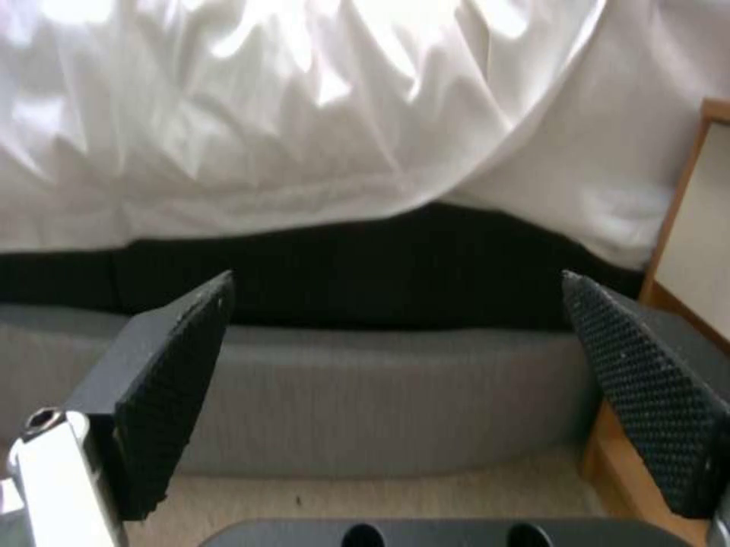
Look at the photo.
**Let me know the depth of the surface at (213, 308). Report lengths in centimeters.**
Its depth is about 10.5 cm.

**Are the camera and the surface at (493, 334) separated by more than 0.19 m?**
yep

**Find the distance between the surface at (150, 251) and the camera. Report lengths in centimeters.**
Approximately 37.4 cm.

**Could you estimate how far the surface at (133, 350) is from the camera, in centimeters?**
8.3 cm or so.

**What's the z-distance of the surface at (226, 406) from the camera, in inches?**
It's roughly 16.3 in from the lens.

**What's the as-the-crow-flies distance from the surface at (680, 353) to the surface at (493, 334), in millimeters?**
About 354 mm, straight-line.

